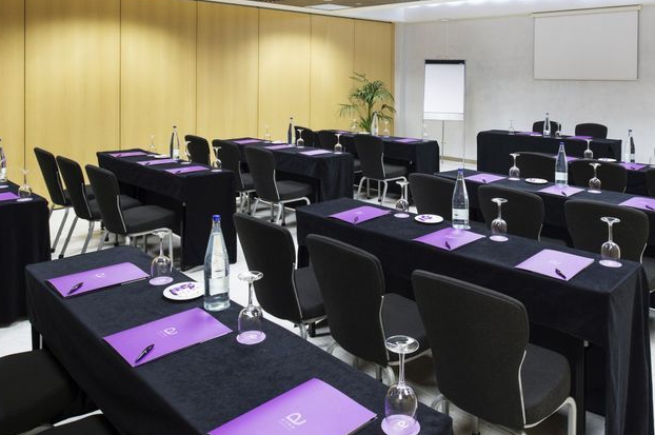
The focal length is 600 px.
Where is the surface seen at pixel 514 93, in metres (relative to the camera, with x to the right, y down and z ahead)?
(3.42, -2.27, 10.85)

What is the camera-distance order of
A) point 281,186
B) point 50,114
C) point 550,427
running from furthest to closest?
point 50,114 > point 281,186 > point 550,427

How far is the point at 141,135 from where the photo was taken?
9.08 metres

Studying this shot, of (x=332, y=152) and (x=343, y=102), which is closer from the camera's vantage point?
(x=332, y=152)

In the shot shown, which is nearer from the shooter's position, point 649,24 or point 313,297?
point 313,297

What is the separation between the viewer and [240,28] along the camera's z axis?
32.7ft

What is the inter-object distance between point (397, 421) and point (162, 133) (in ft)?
28.0

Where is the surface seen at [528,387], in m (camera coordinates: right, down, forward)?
(0.75, 0.63, 2.22)

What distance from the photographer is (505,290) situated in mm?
2644

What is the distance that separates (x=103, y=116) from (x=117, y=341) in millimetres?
7484

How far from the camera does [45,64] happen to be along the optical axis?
26.4 ft

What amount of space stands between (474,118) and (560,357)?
31.7 feet

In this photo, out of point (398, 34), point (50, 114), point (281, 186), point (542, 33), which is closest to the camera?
point (281, 186)

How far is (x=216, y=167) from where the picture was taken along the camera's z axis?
561 cm

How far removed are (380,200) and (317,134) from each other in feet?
5.05

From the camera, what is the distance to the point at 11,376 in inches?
85.8

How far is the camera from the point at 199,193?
5.19m

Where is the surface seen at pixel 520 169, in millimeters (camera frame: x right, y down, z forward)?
(1875, -470, 5753)

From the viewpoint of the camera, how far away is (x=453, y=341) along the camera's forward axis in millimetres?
2095

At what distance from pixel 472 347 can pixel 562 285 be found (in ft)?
2.10

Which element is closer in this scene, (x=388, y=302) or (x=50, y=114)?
(x=388, y=302)

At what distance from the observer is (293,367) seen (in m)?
1.71

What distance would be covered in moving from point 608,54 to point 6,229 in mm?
8992
